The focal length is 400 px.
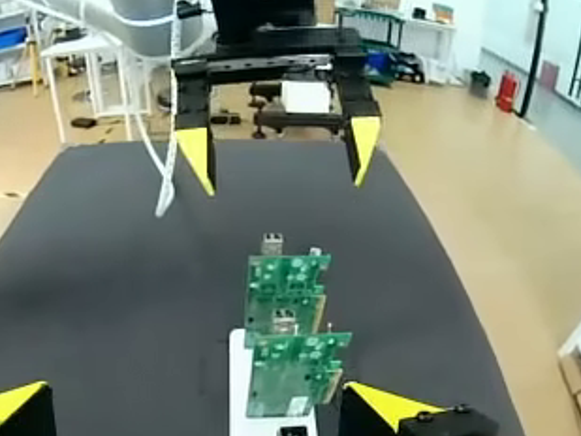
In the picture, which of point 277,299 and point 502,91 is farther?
point 502,91

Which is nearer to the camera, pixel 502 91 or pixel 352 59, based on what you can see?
pixel 352 59

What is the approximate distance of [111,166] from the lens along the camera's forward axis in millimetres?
680

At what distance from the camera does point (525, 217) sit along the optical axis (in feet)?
6.999

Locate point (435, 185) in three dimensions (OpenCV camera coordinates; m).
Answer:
(0.876, -0.206, 2.280)

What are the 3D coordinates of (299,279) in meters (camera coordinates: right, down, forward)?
(0.008, 0.049, 0.318)

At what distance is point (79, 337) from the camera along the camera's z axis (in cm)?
38.0

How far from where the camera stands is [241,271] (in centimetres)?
49.4

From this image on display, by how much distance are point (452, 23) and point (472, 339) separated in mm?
4441

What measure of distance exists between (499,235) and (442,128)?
1352 millimetres

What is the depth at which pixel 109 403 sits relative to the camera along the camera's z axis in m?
0.323

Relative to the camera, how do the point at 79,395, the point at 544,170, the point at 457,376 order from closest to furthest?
the point at 79,395
the point at 457,376
the point at 544,170

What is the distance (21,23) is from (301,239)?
14.721ft

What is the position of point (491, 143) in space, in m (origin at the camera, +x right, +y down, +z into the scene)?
(1.684, -0.627, 2.957)

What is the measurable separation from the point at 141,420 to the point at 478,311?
1.521m

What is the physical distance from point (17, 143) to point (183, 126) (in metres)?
2.950

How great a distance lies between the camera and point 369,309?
465 millimetres

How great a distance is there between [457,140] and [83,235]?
2938 mm

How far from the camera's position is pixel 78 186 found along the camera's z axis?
0.619 m

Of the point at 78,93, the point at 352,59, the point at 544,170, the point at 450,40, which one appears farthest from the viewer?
the point at 450,40

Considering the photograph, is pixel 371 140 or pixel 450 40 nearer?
pixel 371 140

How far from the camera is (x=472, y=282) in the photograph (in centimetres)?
163.5

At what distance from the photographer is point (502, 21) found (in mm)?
3785
